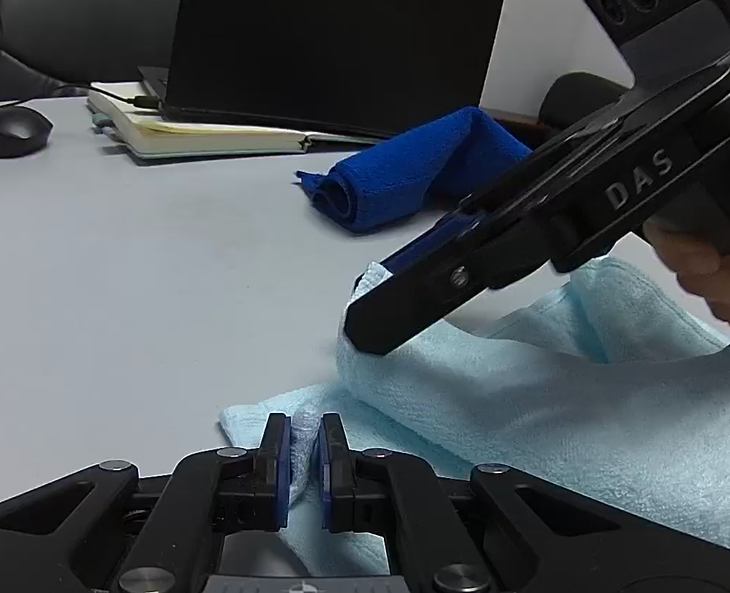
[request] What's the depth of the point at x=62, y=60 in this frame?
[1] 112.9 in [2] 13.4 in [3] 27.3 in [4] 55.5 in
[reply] 3
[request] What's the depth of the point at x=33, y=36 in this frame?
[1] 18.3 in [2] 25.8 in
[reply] 2
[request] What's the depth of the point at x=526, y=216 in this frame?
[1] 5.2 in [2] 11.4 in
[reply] 1
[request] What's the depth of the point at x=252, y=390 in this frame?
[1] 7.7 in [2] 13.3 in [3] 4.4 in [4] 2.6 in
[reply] 1
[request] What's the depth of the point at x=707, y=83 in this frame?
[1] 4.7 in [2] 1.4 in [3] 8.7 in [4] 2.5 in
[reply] 1
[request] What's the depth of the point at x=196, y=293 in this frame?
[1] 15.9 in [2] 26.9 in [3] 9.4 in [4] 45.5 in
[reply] 3
